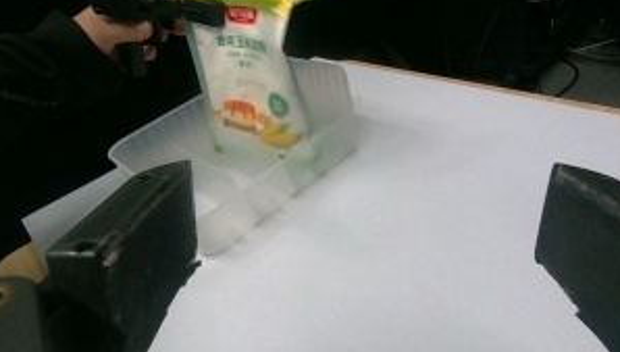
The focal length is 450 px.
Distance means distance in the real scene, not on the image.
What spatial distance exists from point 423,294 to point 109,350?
29.5 centimetres

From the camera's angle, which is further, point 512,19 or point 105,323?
point 512,19

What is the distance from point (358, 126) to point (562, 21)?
1658 mm

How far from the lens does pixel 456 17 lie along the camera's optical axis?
1.610 m

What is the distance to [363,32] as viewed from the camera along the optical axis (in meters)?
1.659

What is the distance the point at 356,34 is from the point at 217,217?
1390 mm

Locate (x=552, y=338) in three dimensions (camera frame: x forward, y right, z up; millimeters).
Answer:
(280, 152, -102)

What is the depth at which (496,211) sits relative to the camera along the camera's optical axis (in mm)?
380

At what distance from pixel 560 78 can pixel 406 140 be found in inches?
63.05

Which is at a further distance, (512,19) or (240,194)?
(512,19)

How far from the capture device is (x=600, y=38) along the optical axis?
75.99 inches

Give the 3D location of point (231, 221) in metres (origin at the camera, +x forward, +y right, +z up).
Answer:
(0.416, -0.071, -0.042)

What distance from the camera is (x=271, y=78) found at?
442 mm

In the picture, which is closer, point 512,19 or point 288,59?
point 288,59

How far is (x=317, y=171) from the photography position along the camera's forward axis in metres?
0.476

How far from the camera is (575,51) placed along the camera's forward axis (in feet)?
6.272

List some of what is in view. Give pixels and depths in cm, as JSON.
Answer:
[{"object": "tub", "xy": [240, 169], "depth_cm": 52.1}, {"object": "pouch", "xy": [250, 55], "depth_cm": 44.2}]

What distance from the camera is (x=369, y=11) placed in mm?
1630
